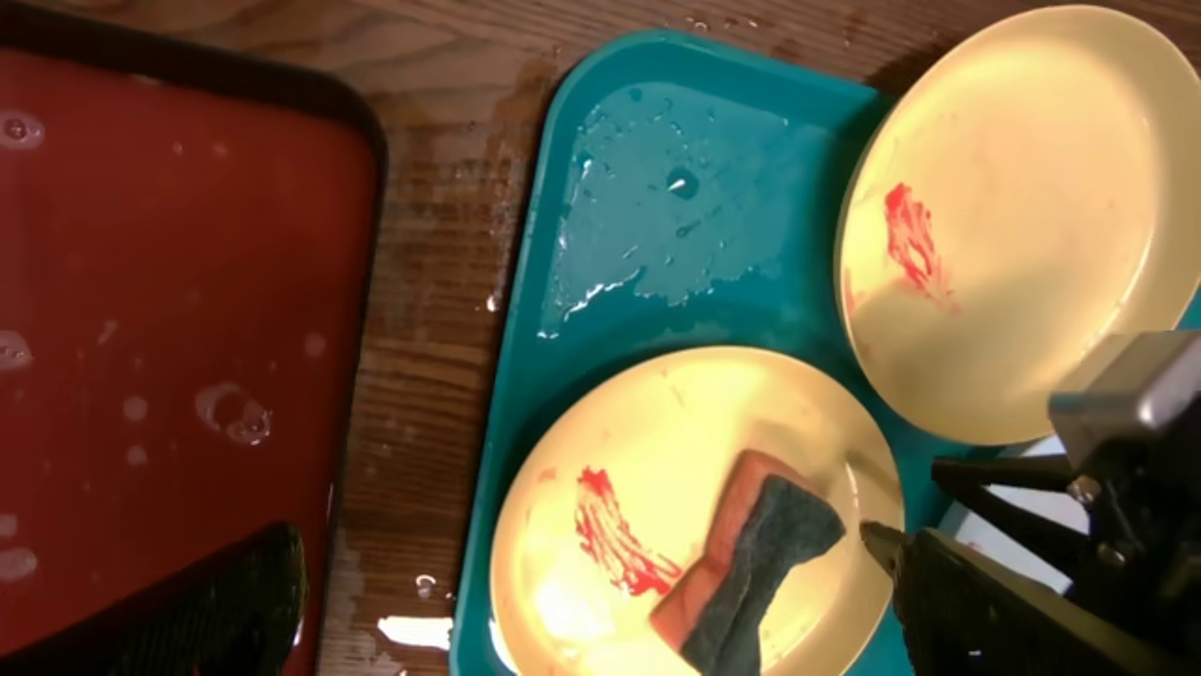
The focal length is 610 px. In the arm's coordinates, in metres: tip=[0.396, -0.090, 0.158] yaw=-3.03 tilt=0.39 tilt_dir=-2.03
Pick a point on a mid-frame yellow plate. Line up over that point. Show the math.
Mid-frame yellow plate: at (1019, 241)
Going straight down, the gripper lands at: (515, 371)
Error right in the image ≈ 0.233 m
Error up in the image ≈ 0.057 m
Image right, in the arm's axes = (cos(yaw), sin(yaw)) = (cos(-3.03), sin(-3.03)) = (-0.994, -0.111)
Image up, in the arm's axes = (-sin(yaw), cos(yaw)) = (0.111, -0.994)
Move = error right × image right + error up × image up = 0.233 × (-0.994, -0.111) + 0.057 × (0.111, -0.994) = (-0.225, -0.083) m
New position = tip + move = (0.396, -0.090) + (-0.225, -0.083) = (0.171, -0.173) m
Length of the move = √((-0.225)² + (-0.083)²) = 0.240 m
Lined up before moving (within 0.02 m)? 0.240 ≥ 0.02, so no
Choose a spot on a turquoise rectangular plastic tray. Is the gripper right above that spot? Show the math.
Turquoise rectangular plastic tray: at (706, 138)
Going straight down, the gripper lands at: (515, 371)
Error right in the image ≈ 0.079 m
Error up in the image ≈ 0.097 m
Image right, in the arm's axes = (cos(yaw), sin(yaw)) = (cos(-3.03), sin(-3.03)) = (-0.994, -0.111)
Image up, in the arm's axes = (-sin(yaw), cos(yaw)) = (0.111, -0.994)
Move = error right × image right + error up × image up = 0.079 × (-0.994, -0.111) + 0.097 × (0.111, -0.994) = (-0.068, -0.105) m
New position = tip + move = (0.396, -0.090) + (-0.068, -0.105) = (0.328, -0.195) m
Length of the move = √((-0.068)² + (-0.105)²) = 0.125 m
Lined up (within 0.02 m)? 0.125 ≥ 0.02, so no
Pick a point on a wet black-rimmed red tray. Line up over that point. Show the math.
Wet black-rimmed red tray: at (194, 156)
Going straight down, the gripper lands at: (515, 371)
Error right in the image ≈ -0.114 m
Error up in the image ≈ 0.081 m
Image right, in the arm's axes = (cos(yaw), sin(yaw)) = (cos(-3.03), sin(-3.03)) = (-0.994, -0.111)
Image up, in the arm's axes = (-sin(yaw), cos(yaw)) = (0.111, -0.994)
Move = error right × image right + error up × image up = -0.114 × (-0.994, -0.111) + 0.081 × (0.111, -0.994) = (0.122, -0.068) m
New position = tip + move = (0.396, -0.090) + (0.122, -0.068) = (0.518, -0.158) m
Length of the move = √(0.122² + (-0.068)²) = 0.140 m
Lined up before moving (within 0.02 m)? 0.140 ≥ 0.02, so no
